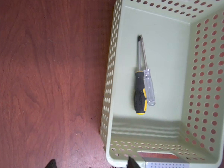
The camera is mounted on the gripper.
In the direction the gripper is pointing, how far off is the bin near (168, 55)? The bin near (168, 55): 23.2cm.
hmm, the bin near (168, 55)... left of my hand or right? Right, that's it.
